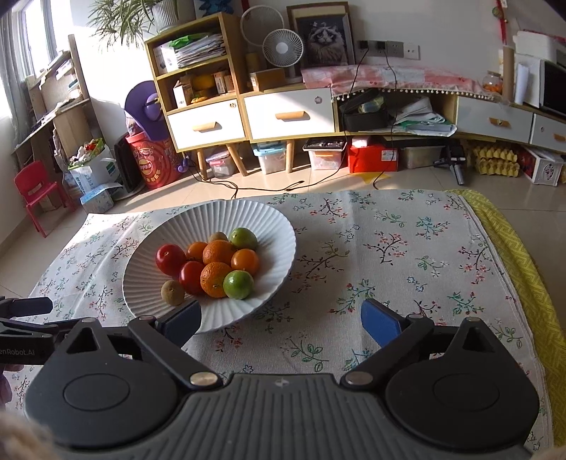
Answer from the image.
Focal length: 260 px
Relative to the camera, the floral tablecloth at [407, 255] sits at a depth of 10.7 inches.
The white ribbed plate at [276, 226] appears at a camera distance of 12.0 inches.
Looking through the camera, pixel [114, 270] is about 13.5 inches away.
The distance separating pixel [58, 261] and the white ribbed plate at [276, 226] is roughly 18.3 inches.
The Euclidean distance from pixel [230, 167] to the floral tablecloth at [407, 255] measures 43.4 inches.
